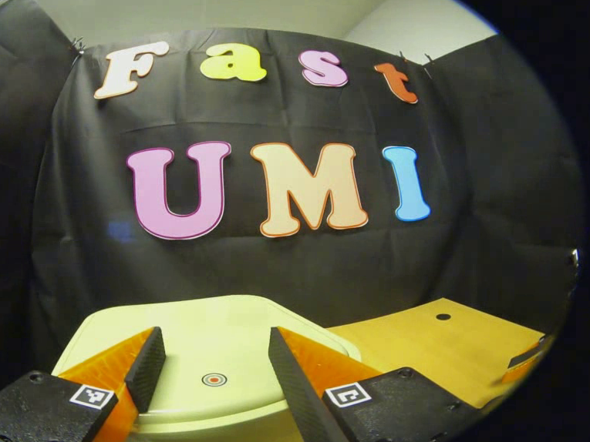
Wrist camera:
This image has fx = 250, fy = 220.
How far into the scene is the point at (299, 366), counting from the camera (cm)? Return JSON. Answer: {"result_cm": 10}
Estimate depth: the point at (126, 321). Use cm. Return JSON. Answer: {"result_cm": 15}
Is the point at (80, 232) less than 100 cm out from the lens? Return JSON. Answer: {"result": true}
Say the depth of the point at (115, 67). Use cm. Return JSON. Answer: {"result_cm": 52}
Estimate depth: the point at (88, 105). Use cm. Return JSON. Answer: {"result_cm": 49}
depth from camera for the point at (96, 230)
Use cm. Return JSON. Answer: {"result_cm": 51}
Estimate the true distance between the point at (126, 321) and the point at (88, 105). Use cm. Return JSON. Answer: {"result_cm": 81}
